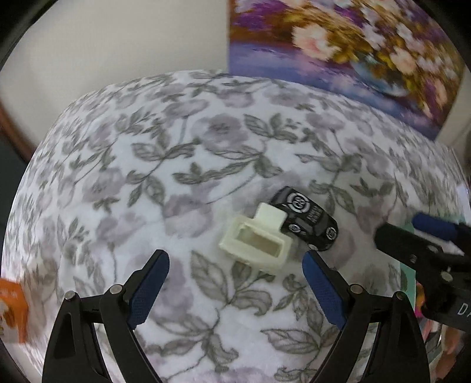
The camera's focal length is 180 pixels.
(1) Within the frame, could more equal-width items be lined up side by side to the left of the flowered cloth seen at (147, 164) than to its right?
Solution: No
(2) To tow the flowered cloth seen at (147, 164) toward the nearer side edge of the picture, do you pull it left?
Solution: Yes
